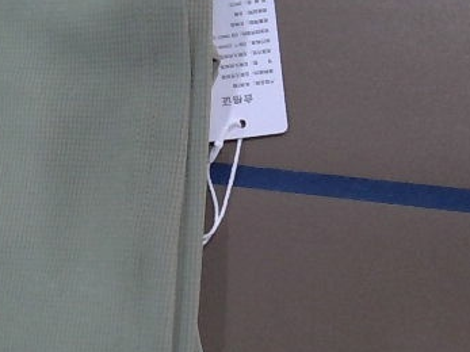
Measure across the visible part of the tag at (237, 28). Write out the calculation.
Actual size ~ 2.9 cm
Opposite edges: (213, 28), (276, 28)
Size in pixels = 276 - 213 = 63 px
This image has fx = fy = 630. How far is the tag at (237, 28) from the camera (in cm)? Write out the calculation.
Depth = focal length * actual size / size in pixels = 630 * 2.9 / 63 = 29.0 cm
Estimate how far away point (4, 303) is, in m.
0.278
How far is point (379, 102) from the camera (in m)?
0.273
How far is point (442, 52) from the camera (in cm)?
27.2
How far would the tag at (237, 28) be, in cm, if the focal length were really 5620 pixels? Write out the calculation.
Depth = focal length * actual size / size in pixels = 5620 * 2.9 / 63 = 258.7 cm
